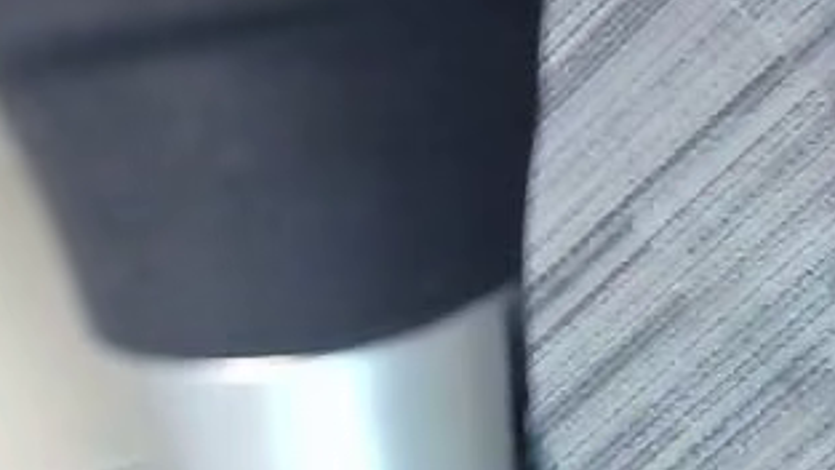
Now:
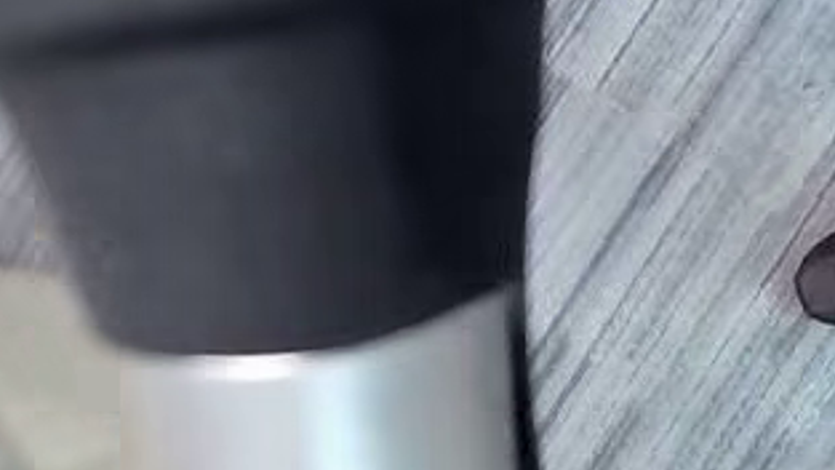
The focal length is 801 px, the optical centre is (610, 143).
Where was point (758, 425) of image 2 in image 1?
[800, 347]
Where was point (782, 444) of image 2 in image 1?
[819, 370]
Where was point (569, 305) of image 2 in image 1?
[640, 191]
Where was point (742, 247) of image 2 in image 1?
[830, 173]
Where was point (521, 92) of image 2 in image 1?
on the gripper
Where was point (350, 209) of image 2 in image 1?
on the gripper
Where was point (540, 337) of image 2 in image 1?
[606, 212]
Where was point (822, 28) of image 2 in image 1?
out of view
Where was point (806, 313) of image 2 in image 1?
out of view
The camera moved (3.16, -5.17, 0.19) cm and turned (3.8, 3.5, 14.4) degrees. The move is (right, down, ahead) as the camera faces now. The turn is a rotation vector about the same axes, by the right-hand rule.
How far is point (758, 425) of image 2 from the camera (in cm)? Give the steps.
Match in image 1: (800, 347)
Lens distortion: small
With the camera's turn undone = (800, 347) rotated by (-3.8, -3.5, -14.4) degrees = (804, 352)
Shift in y = 352 - 425 = -73 px
Pixels from centre = 352 - 143 = 209 px
Depth = (focal length · move down - pixels from centre · move ahead) / shift = (801 · (-5.17) - 209 · 0.19) / (-73) = (-4141.17 - 39.71) / (-73) = -4180.88 / (-73) = 57.3 cm
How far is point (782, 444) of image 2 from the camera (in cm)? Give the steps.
Match in image 1: (819, 370)
Lens distortion: small
With the camera's turn undone = (819, 370) rotated by (-3.8, -3.5, -14.4) degrees = (828, 370)
Shift in y = 370 - 444 = -74 px
Pixels from centre = 370 - 143 = 227 px
Depth = (focal length · move down - pixels from centre · move ahead) / shift = (801 · (-5.17) - 227 · 0.19) / (-74) = (-4141.17 - 43.13) / (-74) = -4184.3 / (-74) = 56.5 cm
